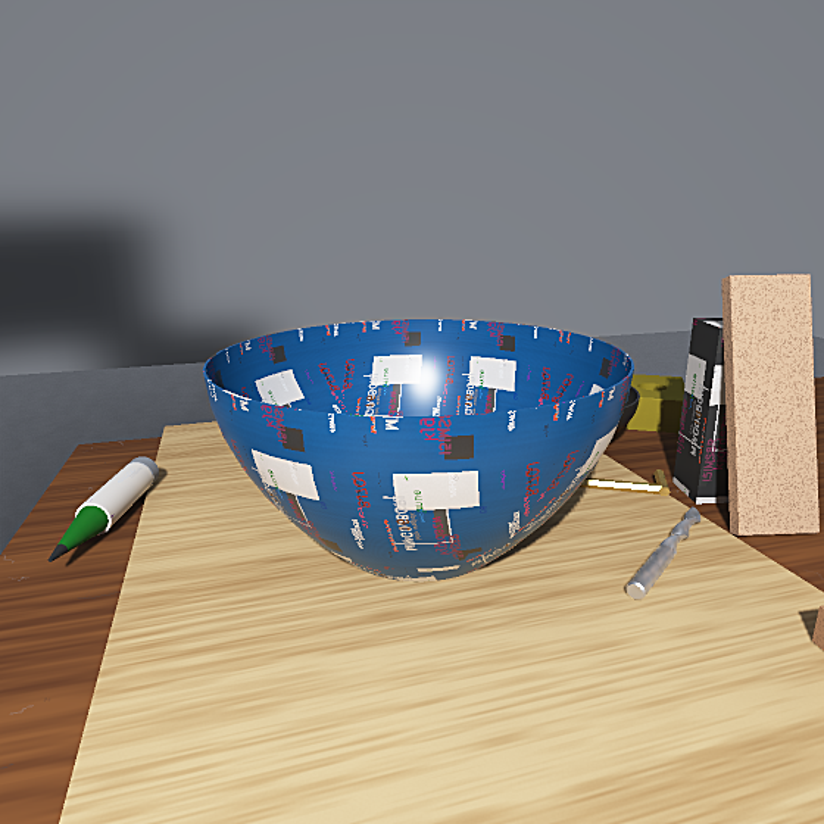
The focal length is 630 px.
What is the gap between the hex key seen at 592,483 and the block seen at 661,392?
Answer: 0.098m.
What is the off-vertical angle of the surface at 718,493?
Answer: 0 degrees.
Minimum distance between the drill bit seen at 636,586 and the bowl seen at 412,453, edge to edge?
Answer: 0.043m.
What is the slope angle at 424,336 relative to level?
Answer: 83 degrees.
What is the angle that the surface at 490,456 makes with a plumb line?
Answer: 14 degrees.
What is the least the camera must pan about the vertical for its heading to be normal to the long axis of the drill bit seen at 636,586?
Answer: 52 degrees.
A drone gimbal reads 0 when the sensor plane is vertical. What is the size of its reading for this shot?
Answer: 18 degrees.
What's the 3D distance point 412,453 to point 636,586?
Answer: 0.128m.
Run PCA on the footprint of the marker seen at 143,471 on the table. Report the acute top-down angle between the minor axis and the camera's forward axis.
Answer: 90 degrees.
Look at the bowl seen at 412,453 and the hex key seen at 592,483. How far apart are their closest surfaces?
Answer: 0.039m.
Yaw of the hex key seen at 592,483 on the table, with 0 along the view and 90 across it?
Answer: 75 degrees.
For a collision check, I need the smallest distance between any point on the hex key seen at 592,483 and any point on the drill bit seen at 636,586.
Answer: 0.029m.
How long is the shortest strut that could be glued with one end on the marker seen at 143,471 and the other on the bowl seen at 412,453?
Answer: 0.088m.
